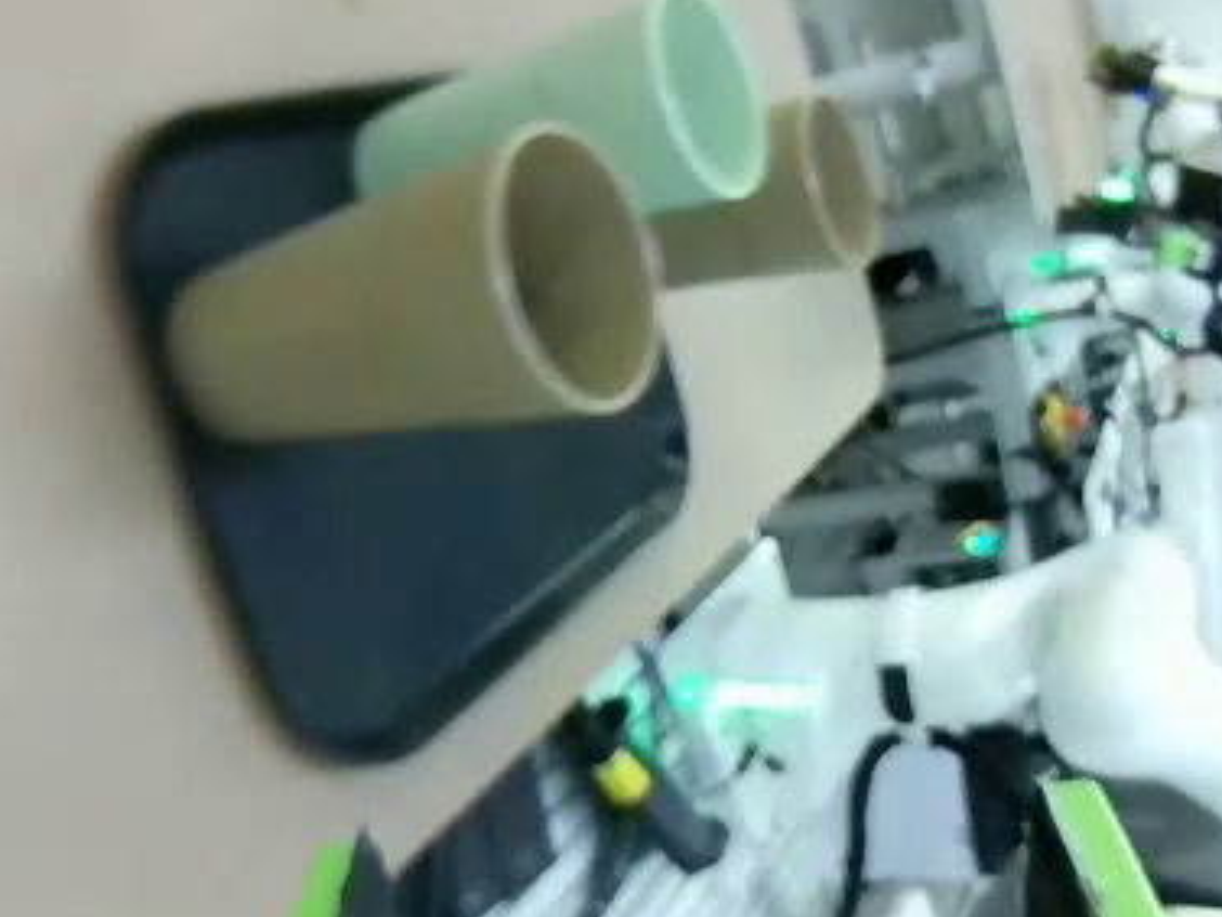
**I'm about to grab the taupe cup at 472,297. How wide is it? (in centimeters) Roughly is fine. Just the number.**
7

